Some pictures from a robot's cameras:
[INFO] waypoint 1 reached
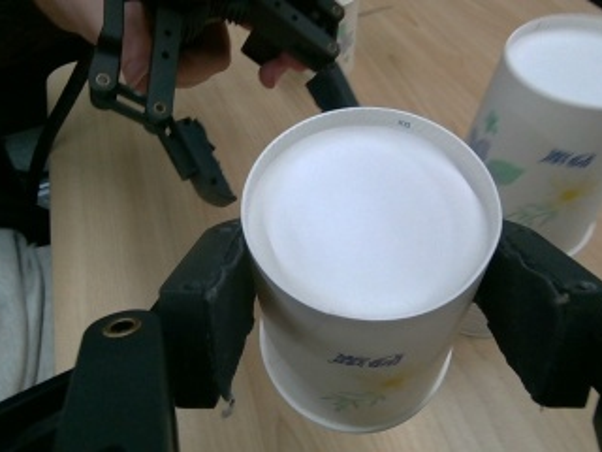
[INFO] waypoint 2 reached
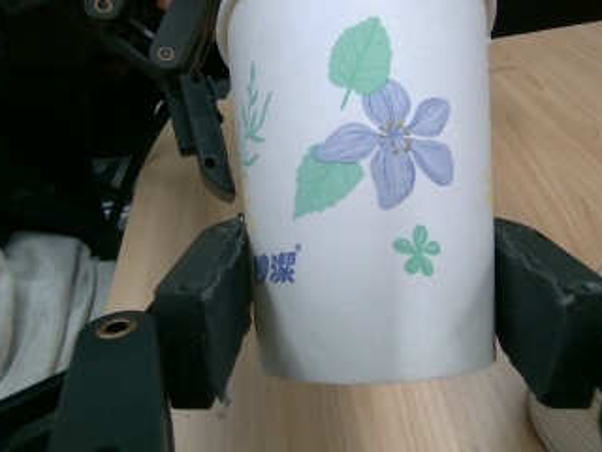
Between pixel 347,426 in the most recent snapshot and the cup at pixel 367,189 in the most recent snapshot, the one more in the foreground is the cup at pixel 367,189 in the most recent snapshot.
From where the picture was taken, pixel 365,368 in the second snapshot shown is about 7 centimeters away.
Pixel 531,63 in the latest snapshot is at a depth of 43 centimeters.
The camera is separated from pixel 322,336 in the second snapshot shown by 8 centimeters.
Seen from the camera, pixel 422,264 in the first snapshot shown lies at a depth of 8 centimeters.
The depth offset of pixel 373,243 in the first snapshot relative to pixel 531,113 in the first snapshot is -5 centimeters.
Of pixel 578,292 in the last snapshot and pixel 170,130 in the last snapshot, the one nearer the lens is pixel 578,292 in the last snapshot.
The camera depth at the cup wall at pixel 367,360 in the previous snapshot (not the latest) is 8 centimeters.
